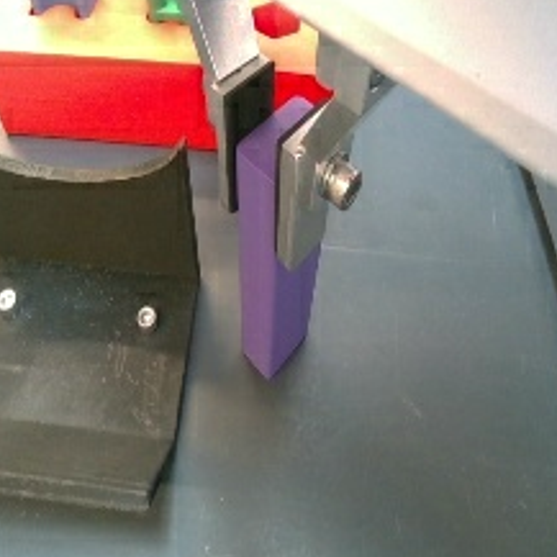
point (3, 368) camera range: 18.8 cm.
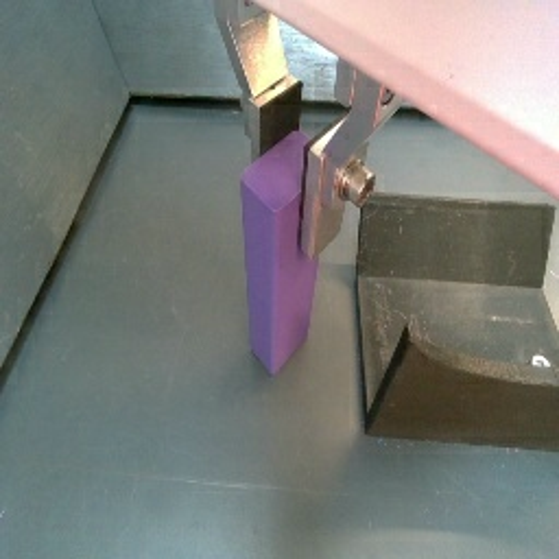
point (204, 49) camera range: 31.5 cm.
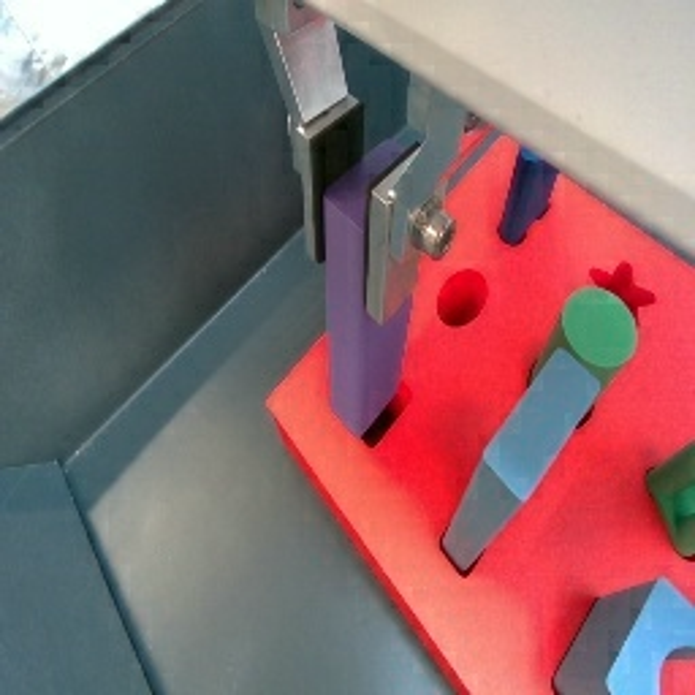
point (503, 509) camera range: 13.0 cm.
